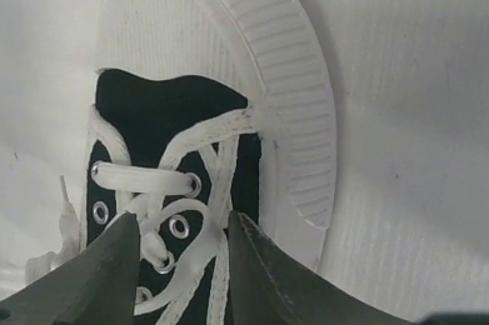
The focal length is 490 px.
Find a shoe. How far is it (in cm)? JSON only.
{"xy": [213, 121], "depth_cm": 15.1}
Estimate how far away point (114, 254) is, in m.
0.107
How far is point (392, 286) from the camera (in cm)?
16.5
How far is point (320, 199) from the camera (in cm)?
16.4
